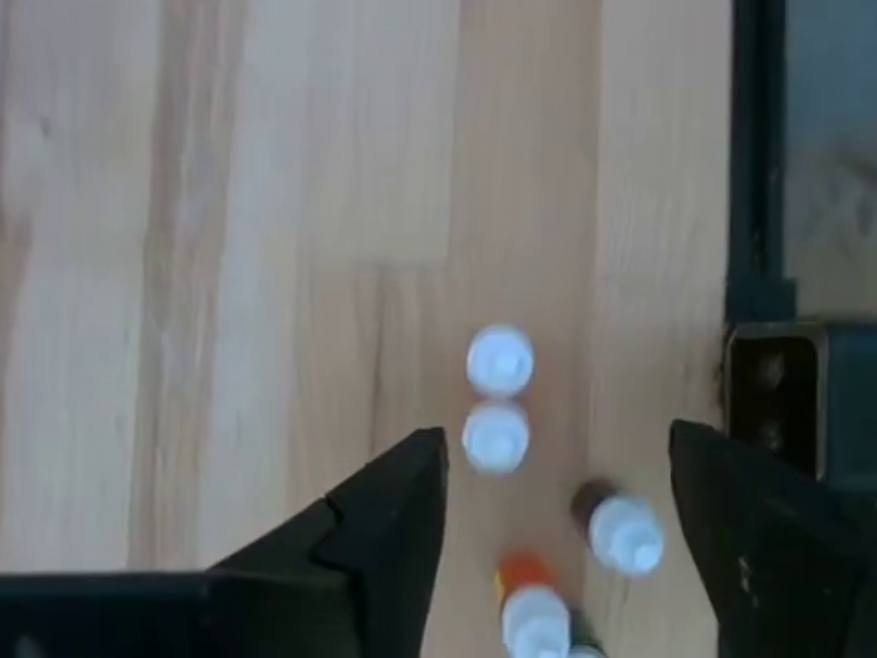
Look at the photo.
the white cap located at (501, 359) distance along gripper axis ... 4.1cm.
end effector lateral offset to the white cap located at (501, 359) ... Left: 1.0cm.
